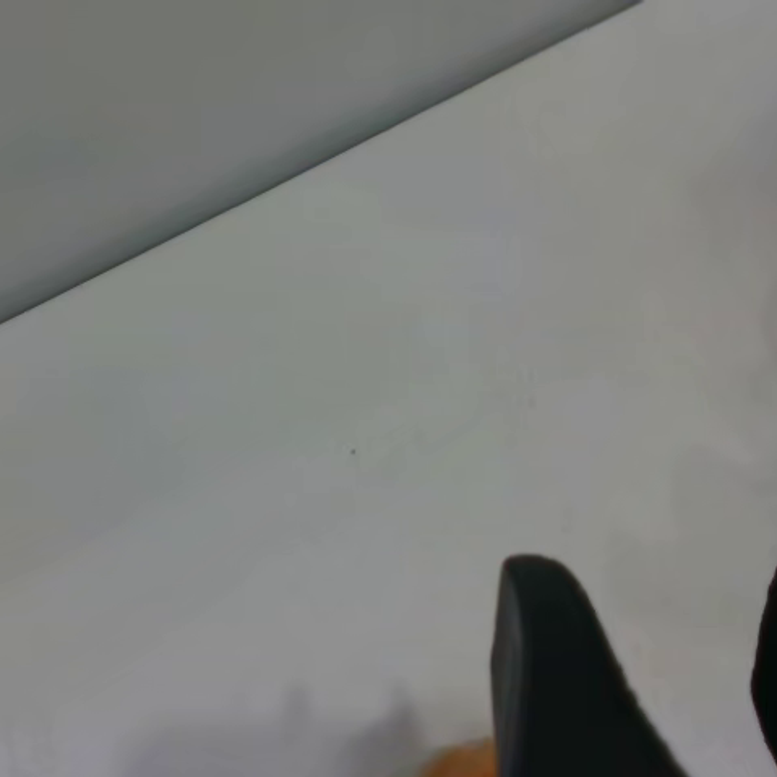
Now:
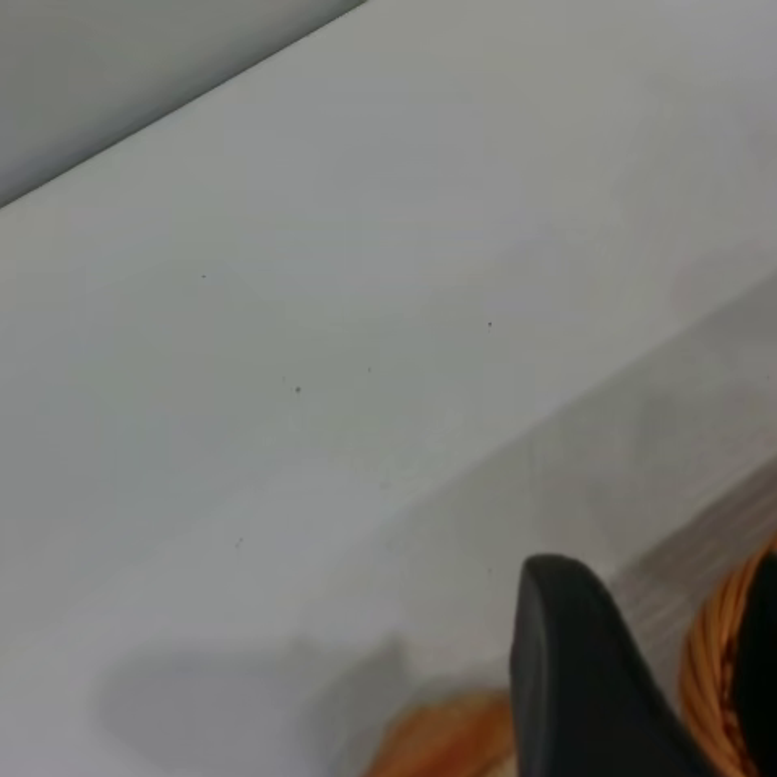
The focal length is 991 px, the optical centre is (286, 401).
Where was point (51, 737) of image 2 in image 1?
[111, 758]
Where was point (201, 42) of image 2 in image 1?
[280, 135]
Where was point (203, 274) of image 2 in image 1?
[271, 343]
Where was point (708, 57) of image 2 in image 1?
[746, 167]
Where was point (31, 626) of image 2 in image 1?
[99, 655]
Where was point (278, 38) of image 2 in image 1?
[349, 132]
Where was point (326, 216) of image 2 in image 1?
[386, 295]
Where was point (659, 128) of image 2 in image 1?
[698, 230]
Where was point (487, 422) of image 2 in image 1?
[526, 492]
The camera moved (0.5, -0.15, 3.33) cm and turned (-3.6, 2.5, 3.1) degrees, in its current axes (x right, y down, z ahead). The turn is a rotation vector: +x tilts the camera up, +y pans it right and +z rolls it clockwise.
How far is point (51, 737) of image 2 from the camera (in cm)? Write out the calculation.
Same point in image 1: (111, 758)
Lens distortion: small
With the camera's turn undone = (111, 758) rotated by (3.6, -2.5, -3.1) degrees = (88, 702)
Shift in x = 88 − 51 = 37 px
Pixels from centre = 88 − 286 = -198 px
Depth = (focal length × move right − pixels from centre × move ahead) / shift = (991 × 0.5 − (-198) × 3.33) / 37 = (495.5 − (-659.34)) / 37 = 1154.84 / 37 = 31.2 cm
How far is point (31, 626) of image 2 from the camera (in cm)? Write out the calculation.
Same point in image 1: (99, 655)
Lens distortion: small
With the camera's turn undone = (99, 655) rotated by (3.6, -2.5, -3.1) degrees = (69, 602)
Shift in x = 69 − 31 = 38 px
Pixels from centre = 69 − 286 = -217 px
Depth = (focal length × move right − pixels from centre × move ahead) / shift = (991 × 0.5 − (-217) × 3.33) / 38 = (495.5 − (-722.61)) / 38 = 1218.11 / 38 = 32.1 cm
